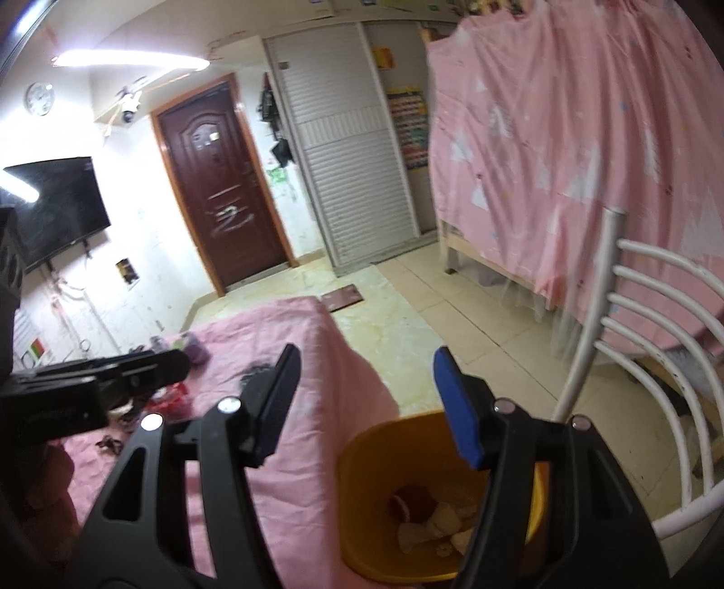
As for the spot at pixel [504, 152] and the spot at pixel [240, 125], the farther away is the spot at pixel [240, 125].
The spot at pixel [369, 177] lies at roughly 2006 mm from the camera.
The distance of the spot at pixel [582, 309] from the spot at pixel [473, 432] is about 1054 mm.
The estimated depth of the spot at pixel [473, 432] from the camera is 70 mm.
